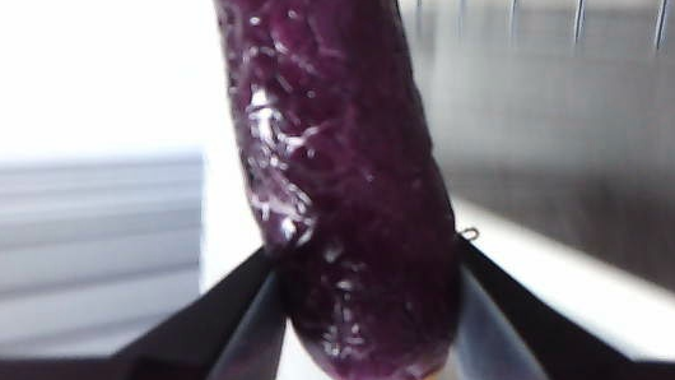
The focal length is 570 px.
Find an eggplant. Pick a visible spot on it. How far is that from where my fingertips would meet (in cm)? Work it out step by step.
Where the fingertips would meet: at (371, 248), depth ≈ 13.4 cm
Eggplant: at (325, 88), depth ≈ 9.8 cm
Forward = object depth - fingertip depth = 9.8 - 13.4 = -3.6 cm
Right of the fingertips ≈ -0.8 cm
Down from the fingertips ≈ -3.4 cm
Straight-line distance = √(forward² + right² + down²) = √((-3.6)² + (-0.8)² + (-3.4)²) = 5.0 cm
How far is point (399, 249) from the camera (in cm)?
10.2
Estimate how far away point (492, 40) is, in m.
0.279
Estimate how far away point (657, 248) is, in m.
0.214
